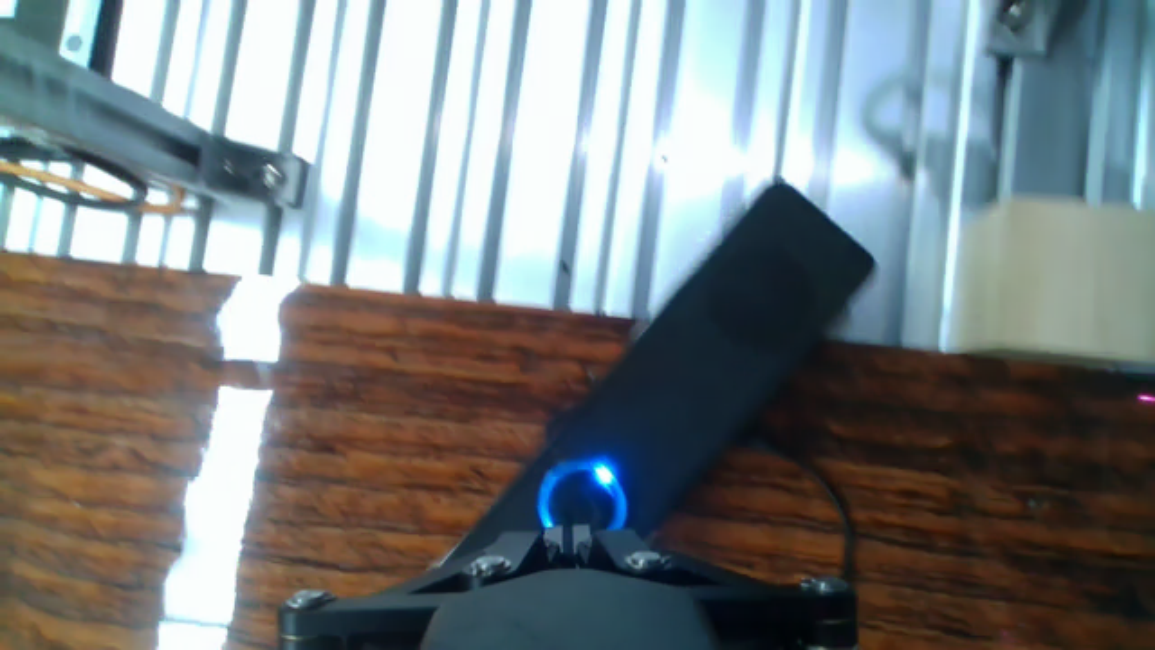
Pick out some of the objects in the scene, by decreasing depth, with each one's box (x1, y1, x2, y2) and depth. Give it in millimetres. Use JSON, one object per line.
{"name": "black rectangular speaker", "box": [451, 184, 873, 556], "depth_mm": 338}
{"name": "beige box", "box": [946, 199, 1155, 365], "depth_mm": 326}

